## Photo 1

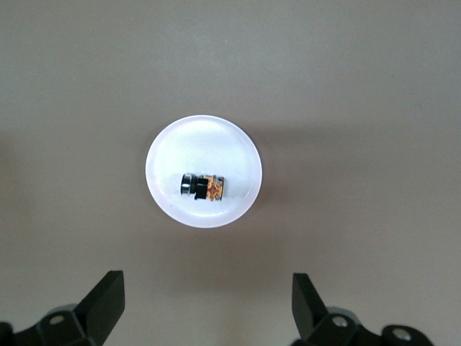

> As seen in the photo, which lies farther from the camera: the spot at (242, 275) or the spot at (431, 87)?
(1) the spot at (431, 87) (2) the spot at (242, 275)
2
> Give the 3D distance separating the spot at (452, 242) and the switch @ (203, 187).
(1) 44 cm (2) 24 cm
1
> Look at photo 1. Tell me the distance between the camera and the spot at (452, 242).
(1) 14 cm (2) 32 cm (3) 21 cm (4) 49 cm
4
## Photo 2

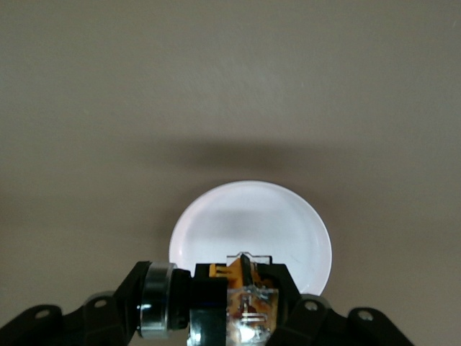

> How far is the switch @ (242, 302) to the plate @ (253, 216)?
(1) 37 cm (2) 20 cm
2
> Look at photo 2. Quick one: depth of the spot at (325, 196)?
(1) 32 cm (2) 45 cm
1
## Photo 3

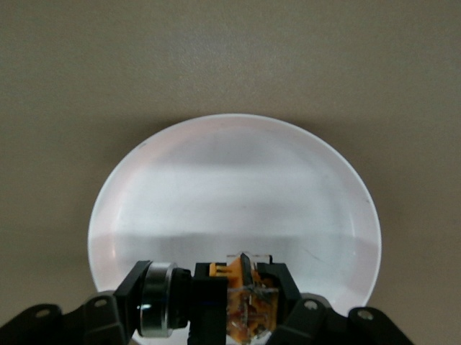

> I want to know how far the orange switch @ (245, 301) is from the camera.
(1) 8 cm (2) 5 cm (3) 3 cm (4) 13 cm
4
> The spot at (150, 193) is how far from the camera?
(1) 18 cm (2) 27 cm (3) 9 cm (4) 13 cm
1
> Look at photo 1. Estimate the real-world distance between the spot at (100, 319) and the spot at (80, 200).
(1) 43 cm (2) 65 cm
1
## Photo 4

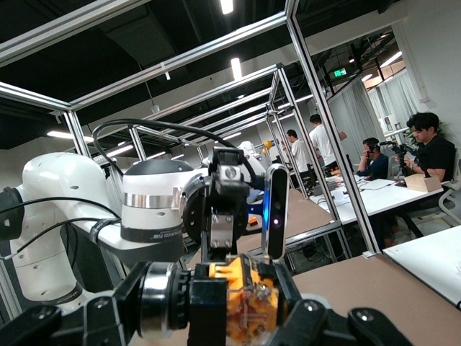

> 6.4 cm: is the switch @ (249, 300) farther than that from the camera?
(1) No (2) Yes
2
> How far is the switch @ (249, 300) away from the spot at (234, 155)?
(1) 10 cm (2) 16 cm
2
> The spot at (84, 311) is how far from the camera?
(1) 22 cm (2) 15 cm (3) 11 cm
3
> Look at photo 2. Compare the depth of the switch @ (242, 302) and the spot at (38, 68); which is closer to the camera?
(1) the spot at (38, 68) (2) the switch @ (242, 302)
2
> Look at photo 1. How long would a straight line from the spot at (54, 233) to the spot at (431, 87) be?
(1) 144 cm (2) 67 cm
2
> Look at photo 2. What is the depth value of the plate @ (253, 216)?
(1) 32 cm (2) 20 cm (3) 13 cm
1
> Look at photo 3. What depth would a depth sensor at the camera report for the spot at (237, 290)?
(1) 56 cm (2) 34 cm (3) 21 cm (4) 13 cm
4
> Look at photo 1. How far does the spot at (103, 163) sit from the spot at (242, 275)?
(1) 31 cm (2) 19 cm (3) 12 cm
1
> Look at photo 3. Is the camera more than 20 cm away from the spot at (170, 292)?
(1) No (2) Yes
1
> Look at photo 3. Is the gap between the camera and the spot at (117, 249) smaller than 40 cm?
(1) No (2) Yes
2
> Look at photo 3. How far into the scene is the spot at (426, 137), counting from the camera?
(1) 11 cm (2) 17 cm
2
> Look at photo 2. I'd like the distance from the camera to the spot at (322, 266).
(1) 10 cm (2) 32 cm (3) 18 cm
2
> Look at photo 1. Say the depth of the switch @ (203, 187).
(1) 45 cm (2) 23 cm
1
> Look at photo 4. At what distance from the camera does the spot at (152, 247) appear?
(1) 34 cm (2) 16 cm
1
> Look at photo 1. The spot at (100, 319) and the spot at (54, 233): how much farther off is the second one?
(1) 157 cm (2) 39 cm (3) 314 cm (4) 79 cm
2
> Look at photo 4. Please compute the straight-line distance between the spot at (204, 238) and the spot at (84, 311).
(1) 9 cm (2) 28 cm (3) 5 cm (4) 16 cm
4
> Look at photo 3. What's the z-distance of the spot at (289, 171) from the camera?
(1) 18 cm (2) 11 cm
1
